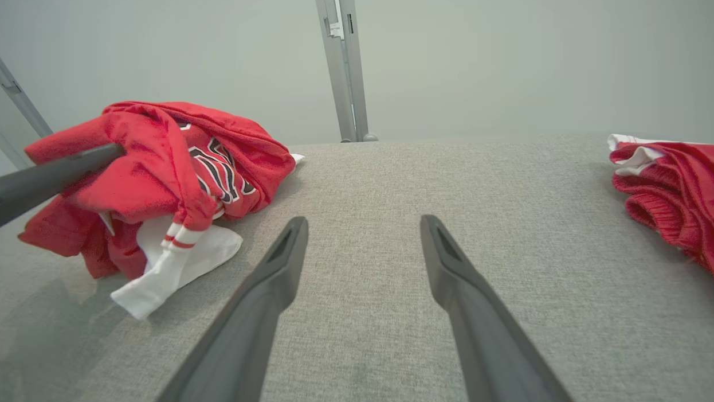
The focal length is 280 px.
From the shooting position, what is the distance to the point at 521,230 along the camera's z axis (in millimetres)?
216

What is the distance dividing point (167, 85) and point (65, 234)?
0.63 metres

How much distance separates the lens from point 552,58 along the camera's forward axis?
1.729ft

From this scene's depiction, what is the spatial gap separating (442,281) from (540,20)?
0.61 metres

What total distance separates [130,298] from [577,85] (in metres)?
0.74

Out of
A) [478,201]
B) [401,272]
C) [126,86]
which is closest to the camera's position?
[401,272]

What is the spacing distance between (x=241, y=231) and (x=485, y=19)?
555mm

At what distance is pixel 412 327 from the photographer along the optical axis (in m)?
0.17

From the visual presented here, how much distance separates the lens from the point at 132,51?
2.060 ft

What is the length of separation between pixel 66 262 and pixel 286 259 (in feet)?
0.99

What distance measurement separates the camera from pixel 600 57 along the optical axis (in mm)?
512

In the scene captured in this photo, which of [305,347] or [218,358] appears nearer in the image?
[218,358]

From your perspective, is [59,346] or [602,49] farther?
[602,49]

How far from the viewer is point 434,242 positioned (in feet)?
0.31

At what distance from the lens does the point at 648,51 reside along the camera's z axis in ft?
1.61

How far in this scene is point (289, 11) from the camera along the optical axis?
0.54m

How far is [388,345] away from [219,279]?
137mm

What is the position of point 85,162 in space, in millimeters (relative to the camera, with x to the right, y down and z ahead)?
(-168, -24, 165)

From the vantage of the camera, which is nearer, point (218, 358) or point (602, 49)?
point (218, 358)

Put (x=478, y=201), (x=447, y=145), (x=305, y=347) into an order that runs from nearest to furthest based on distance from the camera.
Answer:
(x=305, y=347)
(x=478, y=201)
(x=447, y=145)

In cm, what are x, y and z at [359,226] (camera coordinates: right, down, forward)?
(0.2, 2.2, 23.7)

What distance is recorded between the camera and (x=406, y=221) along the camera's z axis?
0.23 meters

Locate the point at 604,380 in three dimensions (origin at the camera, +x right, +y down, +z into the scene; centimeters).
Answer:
(12.4, 9.0, 13.5)
